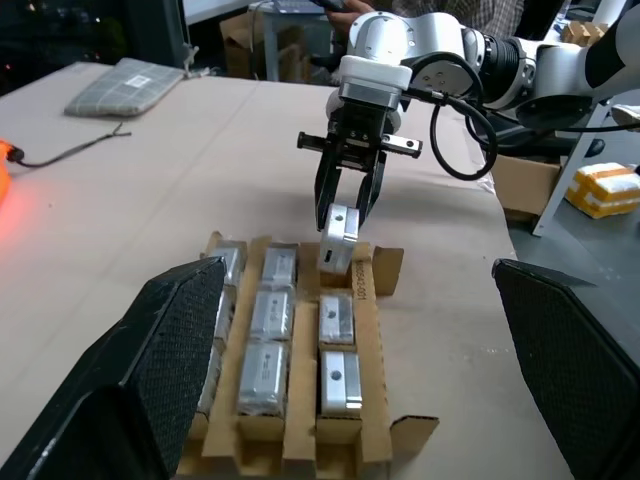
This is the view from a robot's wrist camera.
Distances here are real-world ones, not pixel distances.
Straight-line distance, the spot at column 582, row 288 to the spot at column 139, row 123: 63.4 cm.
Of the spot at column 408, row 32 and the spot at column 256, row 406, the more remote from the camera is the spot at column 408, row 32.
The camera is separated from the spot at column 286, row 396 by 22.7 cm.
